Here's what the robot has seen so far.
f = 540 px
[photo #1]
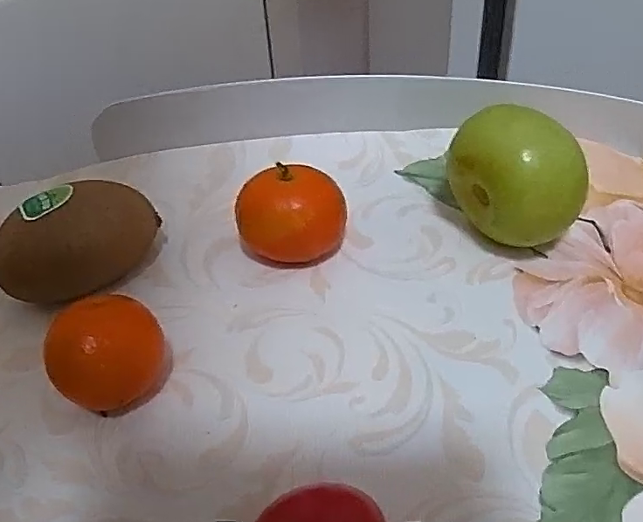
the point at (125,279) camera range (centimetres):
19.2
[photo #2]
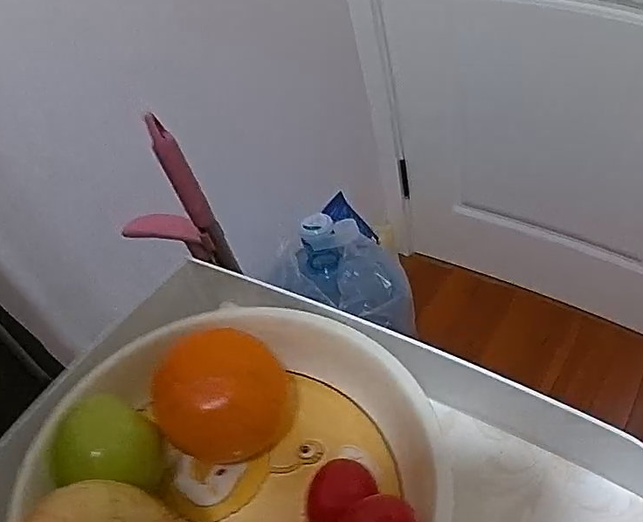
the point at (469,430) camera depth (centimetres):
22.5
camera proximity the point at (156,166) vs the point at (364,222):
point at (156,166)
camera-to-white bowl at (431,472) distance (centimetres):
18.6
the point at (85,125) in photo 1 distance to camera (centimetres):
115.7
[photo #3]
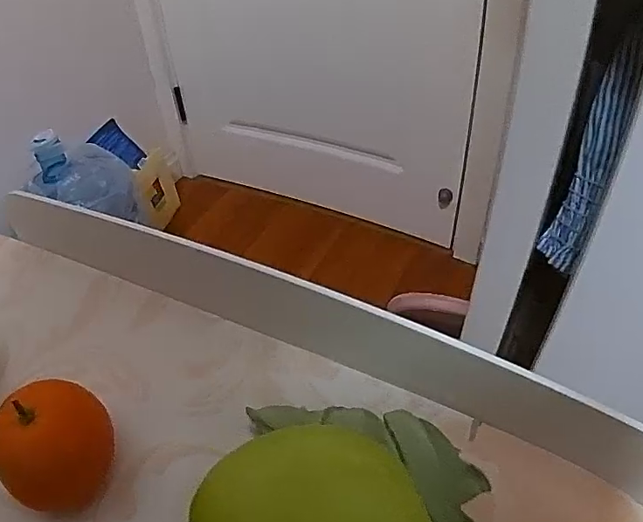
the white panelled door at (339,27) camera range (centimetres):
101.8
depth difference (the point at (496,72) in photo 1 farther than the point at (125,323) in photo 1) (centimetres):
15.7
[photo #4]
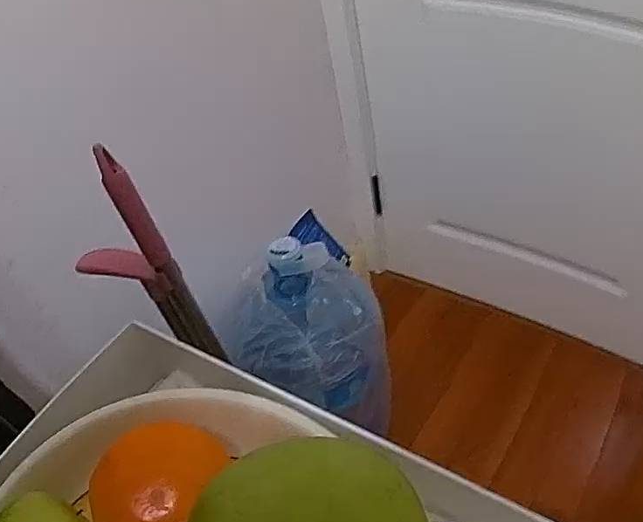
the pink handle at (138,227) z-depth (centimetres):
40.4
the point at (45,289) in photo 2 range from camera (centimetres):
69.9
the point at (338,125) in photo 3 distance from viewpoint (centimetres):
119.1
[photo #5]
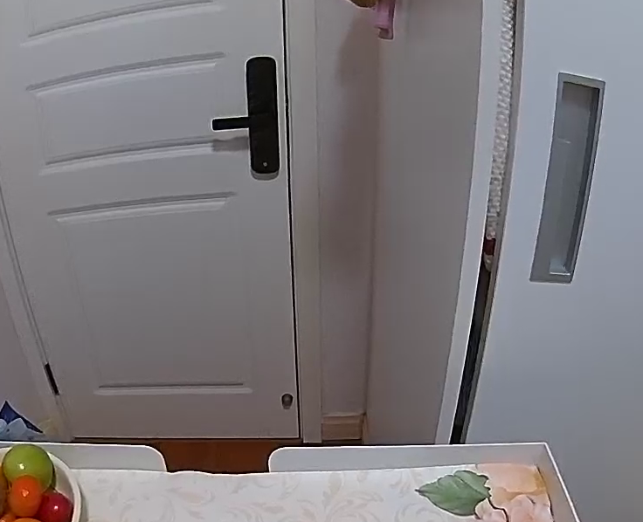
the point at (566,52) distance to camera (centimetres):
39.9
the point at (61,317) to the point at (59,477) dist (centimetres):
104.9
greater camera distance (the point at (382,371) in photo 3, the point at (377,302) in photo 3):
point at (377,302) in photo 3
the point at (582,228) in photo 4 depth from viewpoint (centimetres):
101.7
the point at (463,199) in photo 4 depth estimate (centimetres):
116.4
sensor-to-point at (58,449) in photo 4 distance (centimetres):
21.6
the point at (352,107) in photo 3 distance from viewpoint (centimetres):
114.4
